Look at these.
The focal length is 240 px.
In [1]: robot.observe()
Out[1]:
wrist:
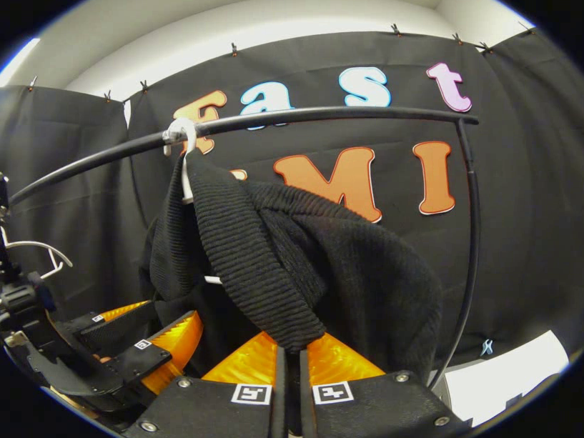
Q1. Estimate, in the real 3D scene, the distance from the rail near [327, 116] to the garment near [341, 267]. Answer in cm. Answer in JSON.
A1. {"result_cm": 19.6}

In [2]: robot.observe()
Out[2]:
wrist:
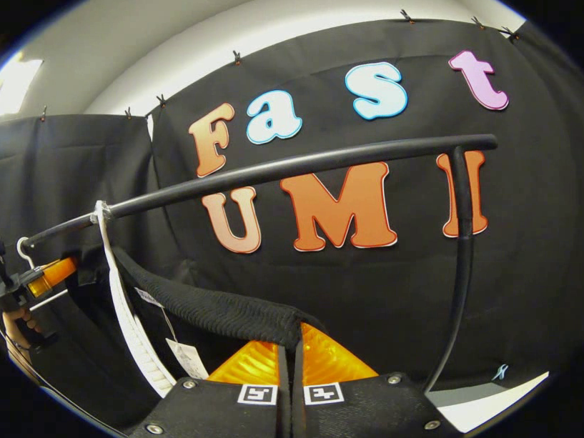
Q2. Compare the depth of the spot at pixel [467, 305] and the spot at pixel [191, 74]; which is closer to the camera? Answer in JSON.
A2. {"result": "spot at pixel [467, 305]"}

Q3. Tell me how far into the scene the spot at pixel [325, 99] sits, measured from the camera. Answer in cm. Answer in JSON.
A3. {"result_cm": 71.2}

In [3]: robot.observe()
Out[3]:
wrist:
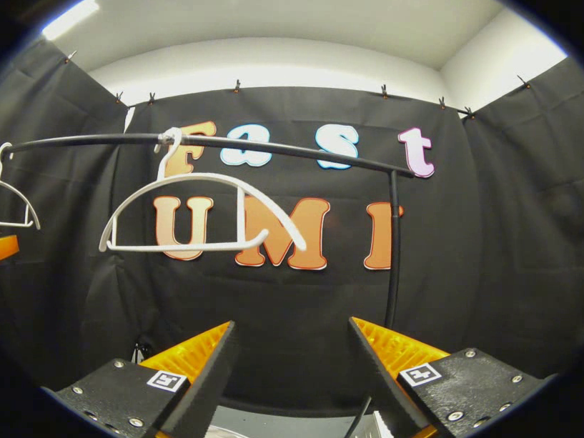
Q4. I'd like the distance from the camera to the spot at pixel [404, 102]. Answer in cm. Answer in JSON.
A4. {"result_cm": 103.2}

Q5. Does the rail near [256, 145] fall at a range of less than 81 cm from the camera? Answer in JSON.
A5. {"result": true}

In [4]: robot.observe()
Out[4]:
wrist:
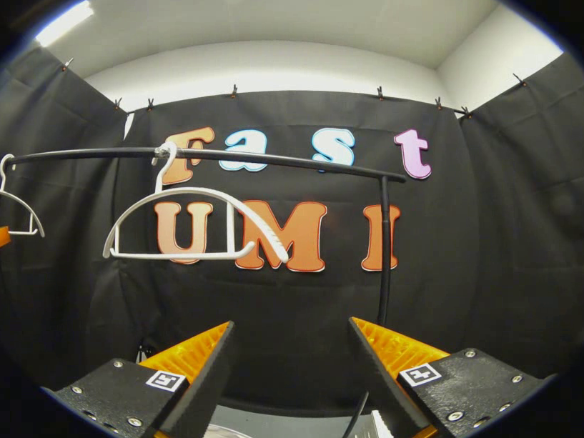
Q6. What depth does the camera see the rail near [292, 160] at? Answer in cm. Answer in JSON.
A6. {"result_cm": 37.8}

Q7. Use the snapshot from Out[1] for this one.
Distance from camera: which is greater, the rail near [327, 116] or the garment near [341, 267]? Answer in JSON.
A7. {"result": "rail"}

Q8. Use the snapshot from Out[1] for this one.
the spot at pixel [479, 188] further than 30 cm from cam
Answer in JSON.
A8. {"result": true}

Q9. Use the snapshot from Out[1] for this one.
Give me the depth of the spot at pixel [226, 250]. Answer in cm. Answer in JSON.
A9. {"result_cm": 12.2}

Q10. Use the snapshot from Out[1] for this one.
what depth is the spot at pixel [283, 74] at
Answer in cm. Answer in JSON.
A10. {"result_cm": 79.6}

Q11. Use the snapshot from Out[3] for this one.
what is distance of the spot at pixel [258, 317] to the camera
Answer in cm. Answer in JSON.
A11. {"result_cm": 91.6}

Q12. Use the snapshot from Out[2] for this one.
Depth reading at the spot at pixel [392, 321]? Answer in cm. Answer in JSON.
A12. {"result_cm": 80.5}

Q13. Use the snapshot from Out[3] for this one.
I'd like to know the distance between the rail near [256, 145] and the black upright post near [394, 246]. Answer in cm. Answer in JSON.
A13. {"result_cm": 32.0}

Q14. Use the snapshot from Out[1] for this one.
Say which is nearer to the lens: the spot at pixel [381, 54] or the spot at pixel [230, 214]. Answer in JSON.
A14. {"result": "spot at pixel [230, 214]"}

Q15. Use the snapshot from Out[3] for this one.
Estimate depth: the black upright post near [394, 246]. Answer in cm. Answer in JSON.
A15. {"result_cm": 40.0}

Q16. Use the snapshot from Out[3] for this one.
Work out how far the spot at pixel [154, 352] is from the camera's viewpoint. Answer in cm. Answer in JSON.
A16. {"result_cm": 91.9}

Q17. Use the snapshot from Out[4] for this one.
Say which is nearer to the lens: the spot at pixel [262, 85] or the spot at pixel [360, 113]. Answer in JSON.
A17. {"result": "spot at pixel [360, 113]"}

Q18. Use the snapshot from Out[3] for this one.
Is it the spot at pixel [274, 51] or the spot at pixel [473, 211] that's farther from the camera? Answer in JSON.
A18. {"result": "spot at pixel [274, 51]"}

